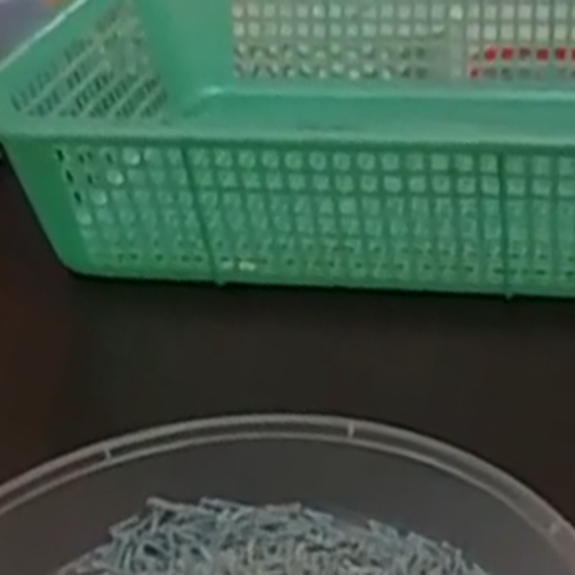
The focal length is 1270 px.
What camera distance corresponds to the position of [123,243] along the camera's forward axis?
61.6cm

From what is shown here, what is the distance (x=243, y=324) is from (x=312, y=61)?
28.7cm

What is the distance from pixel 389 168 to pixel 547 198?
0.227 ft

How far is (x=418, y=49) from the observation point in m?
0.789

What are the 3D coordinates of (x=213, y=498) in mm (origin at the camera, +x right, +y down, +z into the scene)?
(-27, 78, 472)

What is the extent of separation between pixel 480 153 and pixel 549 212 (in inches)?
1.80

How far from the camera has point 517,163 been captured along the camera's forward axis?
1.729 feet

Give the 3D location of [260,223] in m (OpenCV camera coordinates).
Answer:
(-0.012, -0.029, 0.587)

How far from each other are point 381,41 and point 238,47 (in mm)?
95

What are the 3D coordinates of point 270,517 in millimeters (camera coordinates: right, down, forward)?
(-6, 84, 468)

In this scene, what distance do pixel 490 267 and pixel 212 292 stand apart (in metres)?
0.140

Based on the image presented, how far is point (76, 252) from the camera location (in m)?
0.632

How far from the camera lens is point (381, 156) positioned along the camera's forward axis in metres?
0.540

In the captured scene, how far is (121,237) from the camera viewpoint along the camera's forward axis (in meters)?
0.612

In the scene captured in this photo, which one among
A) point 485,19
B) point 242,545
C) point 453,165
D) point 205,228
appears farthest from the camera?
point 485,19

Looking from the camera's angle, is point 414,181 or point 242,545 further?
point 414,181

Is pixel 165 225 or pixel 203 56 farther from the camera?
pixel 203 56

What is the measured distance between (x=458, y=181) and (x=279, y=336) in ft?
0.437

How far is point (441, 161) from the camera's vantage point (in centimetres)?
53.8

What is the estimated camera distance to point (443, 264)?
579mm

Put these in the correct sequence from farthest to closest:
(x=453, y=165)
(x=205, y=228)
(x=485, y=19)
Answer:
(x=485, y=19), (x=205, y=228), (x=453, y=165)

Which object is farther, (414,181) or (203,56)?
(203,56)

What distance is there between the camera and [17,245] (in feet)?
2.488
